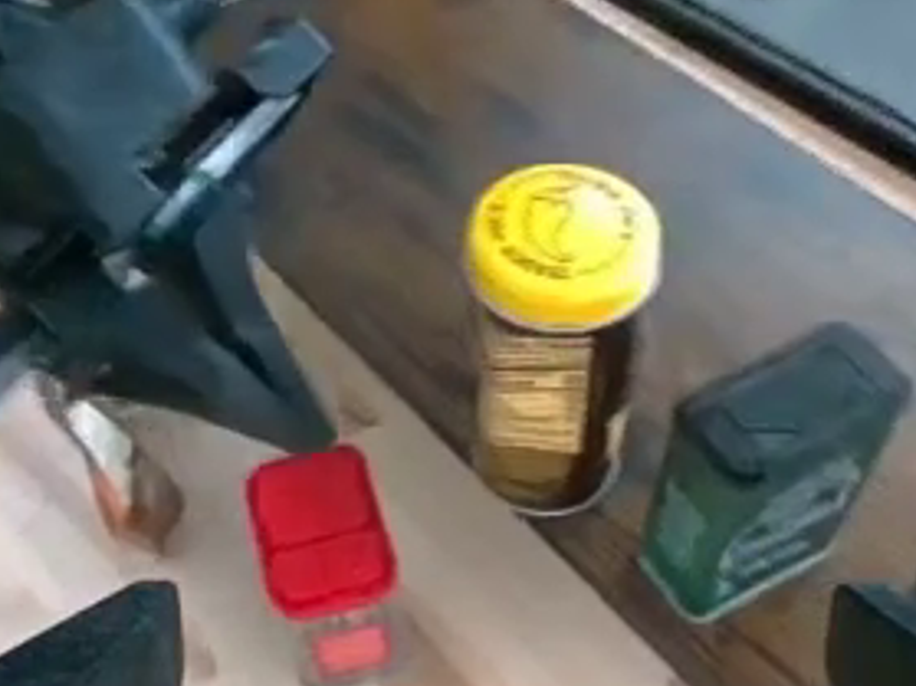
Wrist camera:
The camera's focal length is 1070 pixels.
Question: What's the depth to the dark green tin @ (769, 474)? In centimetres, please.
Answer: Looks like 26.0 cm.

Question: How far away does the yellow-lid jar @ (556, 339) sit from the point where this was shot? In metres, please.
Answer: Maybe 0.282 m.

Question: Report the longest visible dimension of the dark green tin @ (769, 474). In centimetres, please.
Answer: I make the dark green tin @ (769, 474) about 9.7 cm.

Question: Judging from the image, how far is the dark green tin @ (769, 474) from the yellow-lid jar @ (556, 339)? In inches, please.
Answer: roughly 2.5 in

